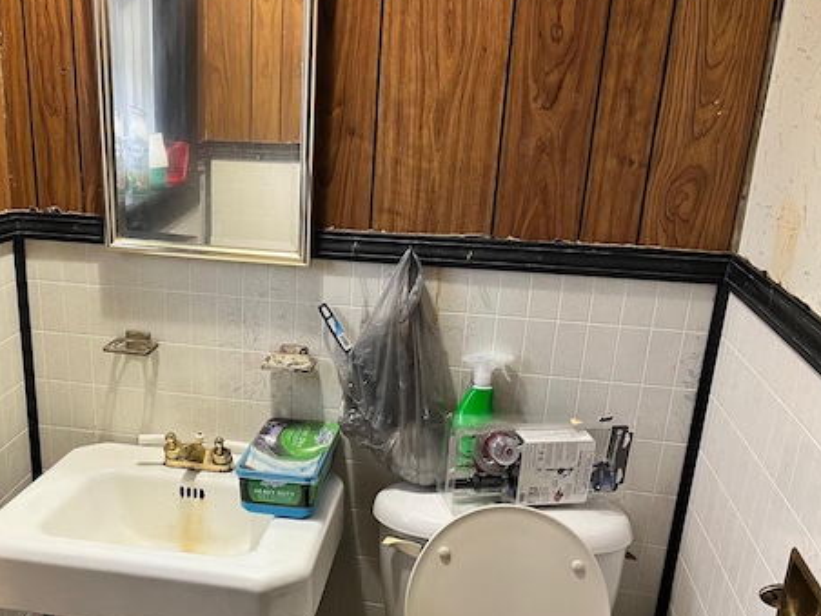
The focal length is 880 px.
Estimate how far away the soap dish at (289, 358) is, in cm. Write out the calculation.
Endpoints: (263, 359), (317, 363)
True span: about 10.1 cm
Span in the image = sqrt((317 - 263)^2 + (363 - 359)^2) = 54 px
Distance from the camera = focal length * true span / span in the image = 880 * 10.1 / 54 = 164.6 cm
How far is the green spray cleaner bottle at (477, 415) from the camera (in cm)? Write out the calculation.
Endpoints: (492, 350), (456, 466)
True span: about 21.7 cm
Span in the image = sqrt((492 - 456)^2 + (466 - 350)^2) = 121 px
Distance from the camera = focal length * true span / span in the image = 880 * 21.7 / 121 = 157.8 cm
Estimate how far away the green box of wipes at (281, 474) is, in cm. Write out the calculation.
Endpoints: (235, 468), (330, 468)
True span: about 16.8 cm
Span in the image = 330 - 235 = 95 px
Distance from the camera = focal length * true span / span in the image = 880 * 16.8 / 95 = 155.6 cm
